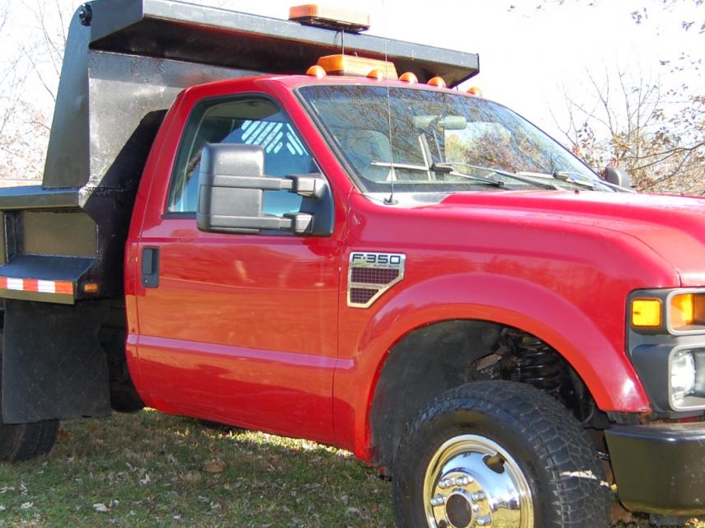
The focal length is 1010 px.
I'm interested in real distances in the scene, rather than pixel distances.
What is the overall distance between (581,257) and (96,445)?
14.7ft

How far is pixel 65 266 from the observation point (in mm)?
5521

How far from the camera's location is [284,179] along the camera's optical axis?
4.17 m

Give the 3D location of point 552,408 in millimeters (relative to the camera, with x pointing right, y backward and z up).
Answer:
(728, -3630, -527)

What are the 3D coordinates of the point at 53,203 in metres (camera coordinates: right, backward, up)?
(-1.56, -5.40, 0.31)

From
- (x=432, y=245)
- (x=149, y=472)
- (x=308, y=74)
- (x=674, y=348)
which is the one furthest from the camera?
(x=149, y=472)

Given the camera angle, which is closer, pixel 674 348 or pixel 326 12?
pixel 674 348

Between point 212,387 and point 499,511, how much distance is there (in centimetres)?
174

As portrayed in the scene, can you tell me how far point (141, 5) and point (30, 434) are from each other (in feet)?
9.14

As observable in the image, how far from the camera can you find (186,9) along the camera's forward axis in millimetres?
5329

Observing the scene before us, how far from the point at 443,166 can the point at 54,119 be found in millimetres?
2406

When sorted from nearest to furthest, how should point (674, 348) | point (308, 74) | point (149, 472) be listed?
point (674, 348) < point (308, 74) < point (149, 472)

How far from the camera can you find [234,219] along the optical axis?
4102 mm

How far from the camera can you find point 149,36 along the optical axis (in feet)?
17.9

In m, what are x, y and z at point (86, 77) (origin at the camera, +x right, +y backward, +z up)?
(-1.38, -5.38, 0.97)

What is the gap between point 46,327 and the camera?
5867mm

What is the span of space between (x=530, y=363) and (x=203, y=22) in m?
2.58

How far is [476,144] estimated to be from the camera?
16.1ft

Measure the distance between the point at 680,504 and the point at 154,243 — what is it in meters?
2.90

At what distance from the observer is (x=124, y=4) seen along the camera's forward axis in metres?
5.24

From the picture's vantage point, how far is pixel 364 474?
5.99m

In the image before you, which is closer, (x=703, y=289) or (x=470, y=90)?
(x=703, y=289)

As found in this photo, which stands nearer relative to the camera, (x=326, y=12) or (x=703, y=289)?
(x=703, y=289)
